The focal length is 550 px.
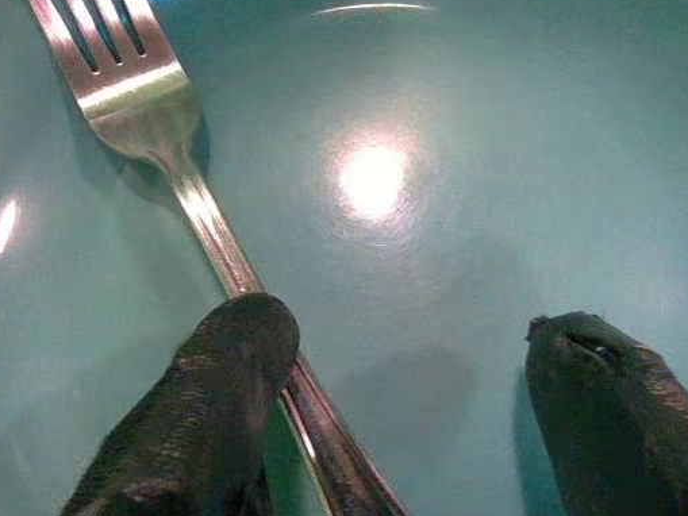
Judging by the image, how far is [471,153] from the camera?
119mm

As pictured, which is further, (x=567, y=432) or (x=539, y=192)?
(x=539, y=192)

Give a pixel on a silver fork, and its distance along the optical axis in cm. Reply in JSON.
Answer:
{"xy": [179, 160], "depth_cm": 11.6}

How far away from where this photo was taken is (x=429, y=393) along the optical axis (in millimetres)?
109

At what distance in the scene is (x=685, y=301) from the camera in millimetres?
111

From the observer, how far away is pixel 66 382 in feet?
0.354

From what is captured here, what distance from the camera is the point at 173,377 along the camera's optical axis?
72 millimetres

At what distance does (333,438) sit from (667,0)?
0.370ft

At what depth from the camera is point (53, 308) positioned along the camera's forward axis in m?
0.113

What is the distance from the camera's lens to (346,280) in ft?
0.382

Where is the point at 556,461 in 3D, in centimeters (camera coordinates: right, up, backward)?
(3.4, -3.3, -8.6)

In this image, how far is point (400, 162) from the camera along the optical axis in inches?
4.76

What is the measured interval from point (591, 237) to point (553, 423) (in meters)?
0.046

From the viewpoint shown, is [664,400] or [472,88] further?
[472,88]

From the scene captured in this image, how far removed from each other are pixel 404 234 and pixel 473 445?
0.045 m

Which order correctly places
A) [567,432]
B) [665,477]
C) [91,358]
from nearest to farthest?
1. [665,477]
2. [567,432]
3. [91,358]

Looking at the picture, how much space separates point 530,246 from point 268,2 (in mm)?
81

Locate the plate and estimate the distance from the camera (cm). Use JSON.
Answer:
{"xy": [488, 120], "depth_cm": 11.9}

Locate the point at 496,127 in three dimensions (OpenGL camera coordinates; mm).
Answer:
(33, 28, -118)
